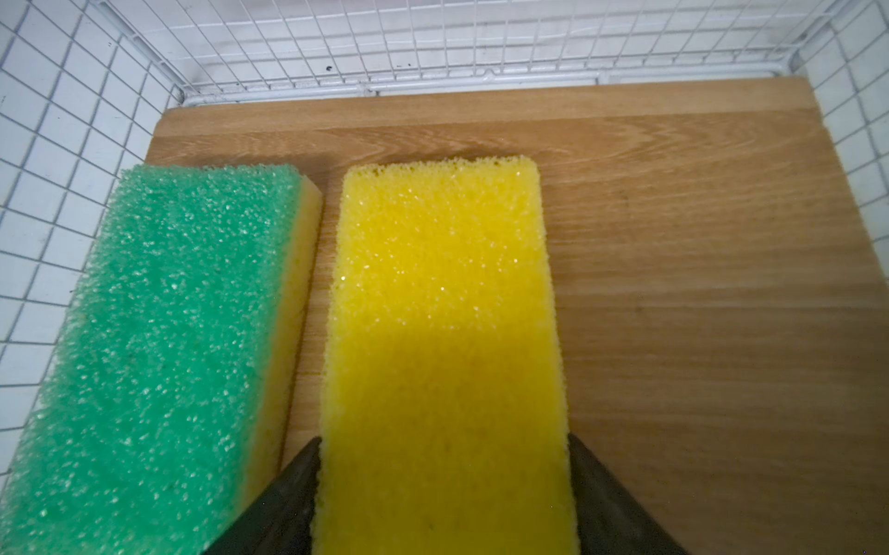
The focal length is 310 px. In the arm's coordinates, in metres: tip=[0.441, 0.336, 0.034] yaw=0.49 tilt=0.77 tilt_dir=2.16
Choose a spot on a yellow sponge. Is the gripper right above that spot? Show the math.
Yellow sponge: pixel (446, 475)
Going straight down, the gripper lands at: (439, 451)
Gap right in the picture ≈ 0.004 m
Gap up in the picture ≈ -0.002 m
Picture right, in the arm's axes = (cos(yaw), sin(yaw)) = (cos(0.49), sin(0.49)) = (0.882, 0.471)
Picture up, in the arm's axes = (-sin(yaw), cos(yaw)) = (-0.471, 0.882)
Move = gap right × picture right + gap up × picture up = 0.004 × (0.882, 0.471) + (-0.002) × (-0.471, 0.882) = (0.004, 0.000) m
Goal = tip + move = (0.441, 0.336) + (0.004, 0.000) = (0.445, 0.336) m
Distance to move = √(0.004² + 0.000²) = 0.004 m
Lined up (within 0.02 m)? 0.004 < 0.02, so yes
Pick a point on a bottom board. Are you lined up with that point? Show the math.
Bottom board: pixel (723, 297)
Going straight down, the gripper lands at: (439, 451)
Gap right in the picture ≈ 0.098 m
Gap up in the picture ≈ 0.044 m
Picture right, in the arm's axes = (cos(yaw), sin(yaw)) = (cos(0.49), sin(0.49)) = (0.882, 0.471)
Picture up, in the arm's axes = (-sin(yaw), cos(yaw)) = (-0.471, 0.882)
Move = gap right × picture right + gap up × picture up = 0.098 × (0.882, 0.471) + 0.044 × (-0.471, 0.882) = (0.066, 0.085) m
Goal = tip + move = (0.441, 0.336) + (0.066, 0.085) = (0.507, 0.421) m
Distance to move = √(0.066² + 0.085²) = 0.108 m
Lined up (within 0.02 m)? 0.108 ≥ 0.02, so no
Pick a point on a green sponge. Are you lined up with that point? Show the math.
Green sponge: pixel (149, 452)
Going straight down, the gripper lands at: (439, 451)
Gap right in the picture ≈ -0.082 m
Gap up in the picture ≈ 0.002 m
Picture right, in the arm's axes = (cos(yaw), sin(yaw)) = (cos(0.49), sin(0.49)) = (0.882, 0.471)
Picture up, in the arm's axes = (-sin(yaw), cos(yaw)) = (-0.471, 0.882)
Move = gap right × picture right + gap up × picture up = -0.082 × (0.882, 0.471) + 0.002 × (-0.471, 0.882) = (-0.073, -0.037) m
Goal = tip + move = (0.441, 0.336) + (-0.073, -0.037) = (0.368, 0.299) m
Distance to move = √((-0.073)² + (-0.037)²) = 0.082 m
Lined up (within 0.02 m)? 0.082 ≥ 0.02, so no
